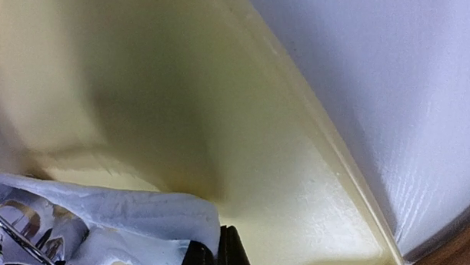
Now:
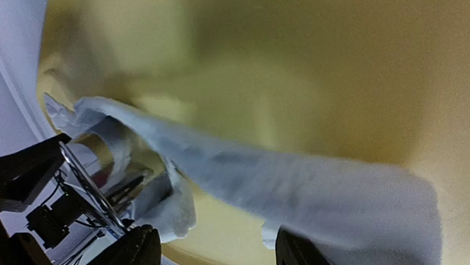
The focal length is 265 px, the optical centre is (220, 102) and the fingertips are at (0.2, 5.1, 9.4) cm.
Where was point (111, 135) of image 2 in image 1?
[25, 196]
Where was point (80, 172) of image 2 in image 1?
[12, 231]
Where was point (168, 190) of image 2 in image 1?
[87, 232]
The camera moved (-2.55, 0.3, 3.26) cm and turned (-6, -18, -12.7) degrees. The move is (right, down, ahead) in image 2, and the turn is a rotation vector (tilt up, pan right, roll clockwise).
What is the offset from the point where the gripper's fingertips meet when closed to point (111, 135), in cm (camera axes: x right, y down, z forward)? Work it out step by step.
Match in image 1: (25, 196)
Lens distortion: too large to triangulate
Depth by eye ≈ 11.8 cm
Right of the camera ≈ -5.2 cm
Down from the camera ≈ 1.6 cm
From the fingertips = (right, down, depth) - fingertips = (-5.2, 1.6, 11.8) - (0.2, 5.1, 9.4) = (-5.4, -3.5, 2.4) cm
Would closing now pinch that exact spot? no
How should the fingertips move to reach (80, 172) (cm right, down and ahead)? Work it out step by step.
Match in image 1: (12, 231)
Lens distortion: too large to triangulate
Depth by eye ≈ 10.6 cm
Right of the camera ≈ -6.4 cm
Down from the camera ≈ 3.2 cm
From the fingertips = (right, down, depth) - fingertips = (-6.4, 3.2, 10.6) - (0.2, 5.1, 9.4) = (-6.6, -1.9, 1.2) cm
Would closing now pinch that exact spot? no
